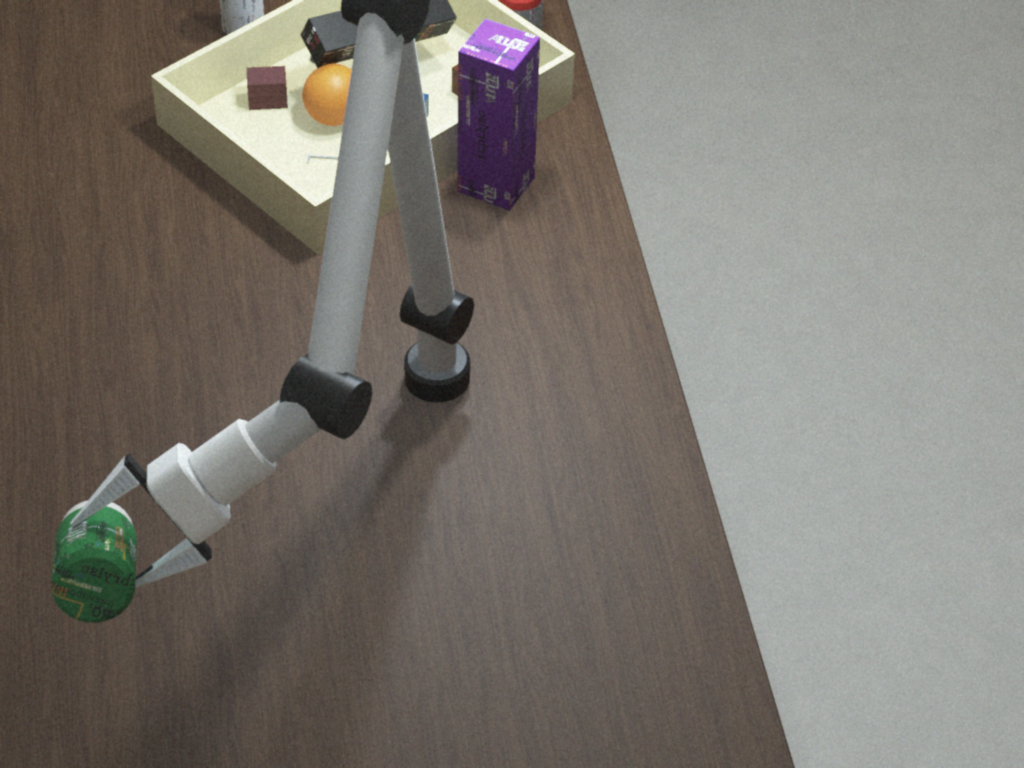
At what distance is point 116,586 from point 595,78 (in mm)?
2342

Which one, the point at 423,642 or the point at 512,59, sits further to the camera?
the point at 512,59

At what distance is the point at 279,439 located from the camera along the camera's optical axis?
76.34 inches

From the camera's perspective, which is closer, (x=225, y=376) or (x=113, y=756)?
(x=113, y=756)

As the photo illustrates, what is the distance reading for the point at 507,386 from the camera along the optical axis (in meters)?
2.48

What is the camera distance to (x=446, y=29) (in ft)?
9.20

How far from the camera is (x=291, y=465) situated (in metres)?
2.40

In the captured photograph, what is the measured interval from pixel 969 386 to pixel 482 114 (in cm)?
131.1

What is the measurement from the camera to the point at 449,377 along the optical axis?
8.017 feet

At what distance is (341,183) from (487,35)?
0.63 m

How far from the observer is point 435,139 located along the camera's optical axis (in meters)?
2.65

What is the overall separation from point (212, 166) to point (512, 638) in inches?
29.94

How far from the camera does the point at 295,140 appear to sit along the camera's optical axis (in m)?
2.74

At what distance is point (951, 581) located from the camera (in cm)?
335.3

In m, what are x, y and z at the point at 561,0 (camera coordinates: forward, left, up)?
(2.940, -0.063, 0.488)

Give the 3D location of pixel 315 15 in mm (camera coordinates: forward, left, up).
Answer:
(2840, 242, 453)
